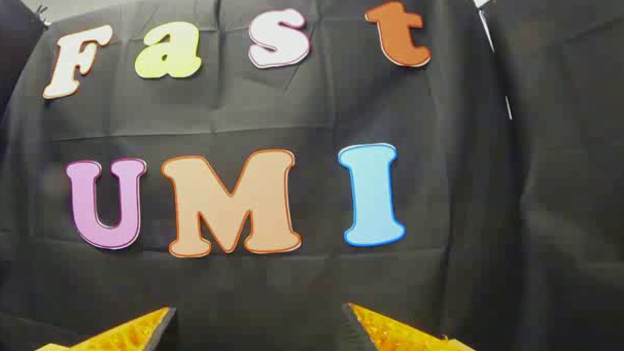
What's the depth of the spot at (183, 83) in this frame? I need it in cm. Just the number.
94.4

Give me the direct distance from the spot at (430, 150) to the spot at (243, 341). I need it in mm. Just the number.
781

